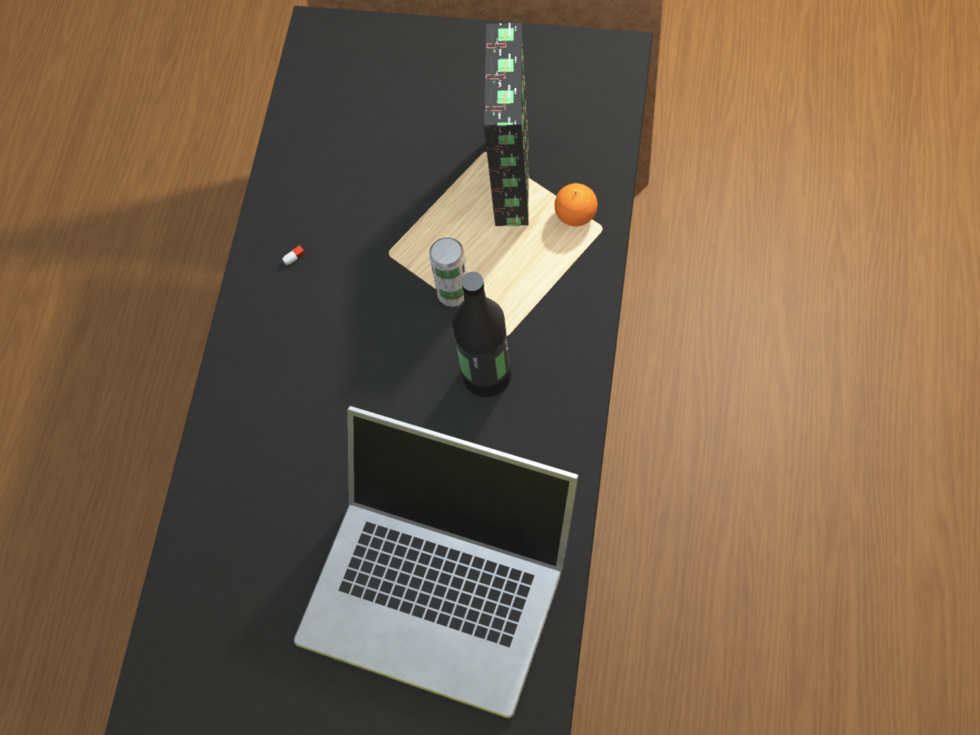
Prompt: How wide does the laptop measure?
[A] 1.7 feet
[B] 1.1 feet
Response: B

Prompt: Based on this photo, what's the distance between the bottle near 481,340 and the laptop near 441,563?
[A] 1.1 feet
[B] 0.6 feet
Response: A

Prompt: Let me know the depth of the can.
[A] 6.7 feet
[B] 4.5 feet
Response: A

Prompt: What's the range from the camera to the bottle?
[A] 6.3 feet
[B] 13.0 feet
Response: A

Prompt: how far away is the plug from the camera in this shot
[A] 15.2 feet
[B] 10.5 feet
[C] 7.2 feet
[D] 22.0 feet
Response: C

